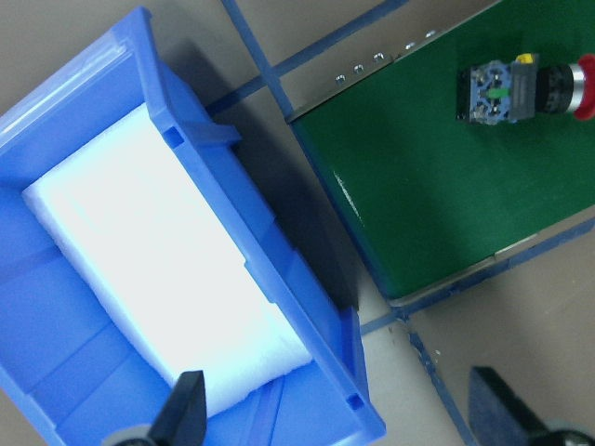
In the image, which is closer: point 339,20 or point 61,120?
point 61,120

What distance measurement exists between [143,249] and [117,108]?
0.388 ft

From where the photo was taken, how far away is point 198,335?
1.248 ft

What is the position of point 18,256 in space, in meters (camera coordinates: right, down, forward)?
(-0.219, 0.025, 0.334)

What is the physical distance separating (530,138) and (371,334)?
0.713 feet

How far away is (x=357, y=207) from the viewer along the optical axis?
1.018 ft

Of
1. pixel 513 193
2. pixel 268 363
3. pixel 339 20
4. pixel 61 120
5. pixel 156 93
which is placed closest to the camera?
pixel 156 93

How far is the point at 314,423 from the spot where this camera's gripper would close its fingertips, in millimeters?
160

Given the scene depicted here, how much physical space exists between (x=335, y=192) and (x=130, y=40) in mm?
172

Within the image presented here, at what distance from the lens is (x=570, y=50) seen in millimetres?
280

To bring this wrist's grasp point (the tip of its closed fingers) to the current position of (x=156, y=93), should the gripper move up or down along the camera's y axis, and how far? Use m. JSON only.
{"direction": "up", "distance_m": 0.133}

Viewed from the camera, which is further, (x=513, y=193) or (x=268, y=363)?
(x=268, y=363)

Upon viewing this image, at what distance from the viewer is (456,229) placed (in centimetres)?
30.5

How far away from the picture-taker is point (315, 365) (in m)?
0.365

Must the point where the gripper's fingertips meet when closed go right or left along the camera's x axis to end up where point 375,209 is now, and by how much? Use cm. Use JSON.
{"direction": "right", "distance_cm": 4.1}

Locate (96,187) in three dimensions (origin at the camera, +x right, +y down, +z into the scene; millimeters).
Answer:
(-173, -32, 367)

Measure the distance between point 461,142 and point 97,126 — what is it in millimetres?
280

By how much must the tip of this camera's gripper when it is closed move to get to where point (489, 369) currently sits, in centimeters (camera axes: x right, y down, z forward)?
(4.9, -1.0, -2.0)

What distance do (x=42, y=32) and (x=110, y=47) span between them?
0.139 metres

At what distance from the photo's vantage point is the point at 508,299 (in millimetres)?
387

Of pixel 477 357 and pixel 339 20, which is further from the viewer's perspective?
pixel 477 357

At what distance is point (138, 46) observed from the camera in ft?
0.910

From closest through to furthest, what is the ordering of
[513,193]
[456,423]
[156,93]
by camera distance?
[156,93], [513,193], [456,423]

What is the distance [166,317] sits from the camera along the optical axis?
0.380m

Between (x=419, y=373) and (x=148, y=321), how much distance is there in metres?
0.256

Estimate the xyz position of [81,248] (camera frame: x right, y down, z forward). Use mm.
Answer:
(-192, 21, 379)

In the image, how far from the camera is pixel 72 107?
0.314 meters
